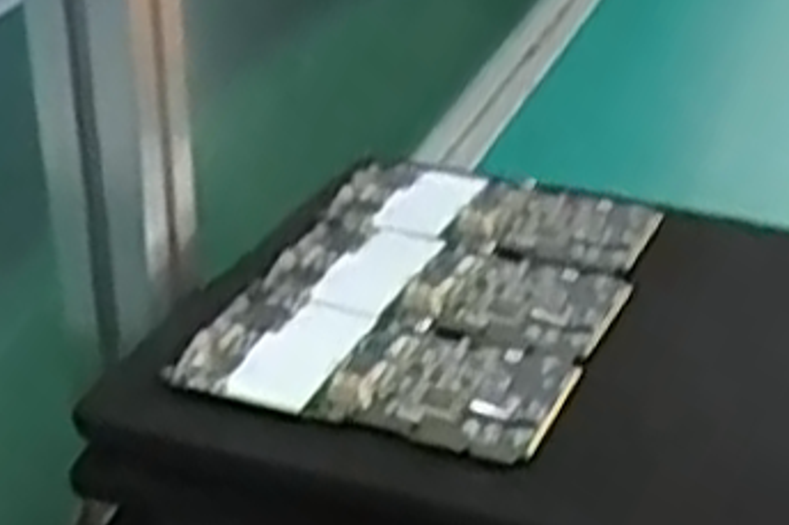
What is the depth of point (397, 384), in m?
0.509
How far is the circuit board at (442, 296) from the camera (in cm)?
56.2
